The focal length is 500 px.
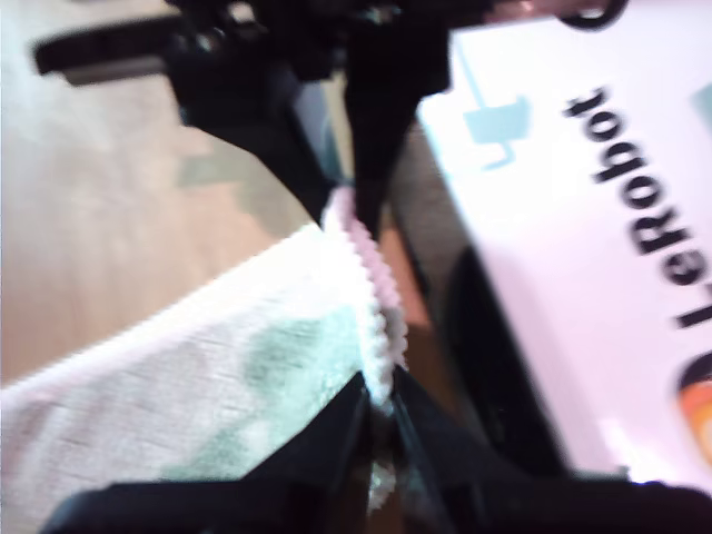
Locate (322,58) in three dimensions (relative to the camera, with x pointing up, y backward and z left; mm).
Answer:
(60, -140, 12)

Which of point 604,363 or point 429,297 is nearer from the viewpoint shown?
point 604,363

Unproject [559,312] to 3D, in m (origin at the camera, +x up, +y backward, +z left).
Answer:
(-0.016, -0.212, -0.082)

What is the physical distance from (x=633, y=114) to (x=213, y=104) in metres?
0.186

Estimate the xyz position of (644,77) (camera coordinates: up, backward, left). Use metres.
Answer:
(0.089, -0.231, -0.128)

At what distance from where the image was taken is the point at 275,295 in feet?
0.760

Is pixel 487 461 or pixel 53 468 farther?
pixel 53 468

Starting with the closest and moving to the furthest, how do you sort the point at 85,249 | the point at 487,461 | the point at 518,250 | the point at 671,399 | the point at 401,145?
the point at 487,461 → the point at 401,145 → the point at 671,399 → the point at 518,250 → the point at 85,249

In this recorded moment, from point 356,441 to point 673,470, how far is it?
0.498 feet

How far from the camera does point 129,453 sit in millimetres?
232

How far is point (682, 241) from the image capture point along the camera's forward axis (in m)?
0.206

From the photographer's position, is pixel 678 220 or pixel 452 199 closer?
pixel 678 220

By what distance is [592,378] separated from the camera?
202 mm

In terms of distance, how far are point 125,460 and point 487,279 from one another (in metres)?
0.185

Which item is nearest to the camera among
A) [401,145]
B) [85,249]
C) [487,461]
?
[487,461]

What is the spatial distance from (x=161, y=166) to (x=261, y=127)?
0.550 feet

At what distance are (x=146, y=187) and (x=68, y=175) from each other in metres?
0.058

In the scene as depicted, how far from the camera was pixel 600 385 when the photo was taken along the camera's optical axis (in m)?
0.200

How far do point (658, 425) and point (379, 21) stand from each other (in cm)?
17.3

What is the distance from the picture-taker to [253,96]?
0.456ft

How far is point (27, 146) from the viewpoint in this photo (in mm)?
320

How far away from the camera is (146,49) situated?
15.7cm

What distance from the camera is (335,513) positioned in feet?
0.268
